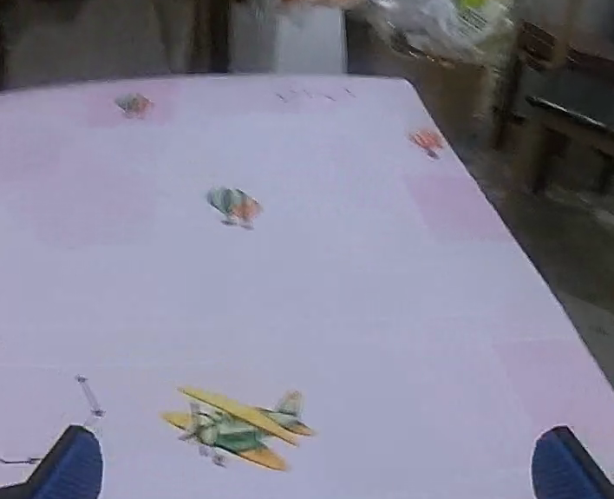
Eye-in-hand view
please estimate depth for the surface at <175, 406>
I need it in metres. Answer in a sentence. In this image, the depth of the surface at <175, 406> is roughly 0.243 metres.
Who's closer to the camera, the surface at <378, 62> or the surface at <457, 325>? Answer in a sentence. The surface at <378, 62> and the surface at <457, 325> differ in depth, and the closer of them is the surface at <457, 325>.
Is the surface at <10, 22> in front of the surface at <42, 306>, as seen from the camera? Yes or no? no
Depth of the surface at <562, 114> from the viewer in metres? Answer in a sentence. Seen from the camera, the surface at <562, 114> lies at a depth of 0.863 metres.
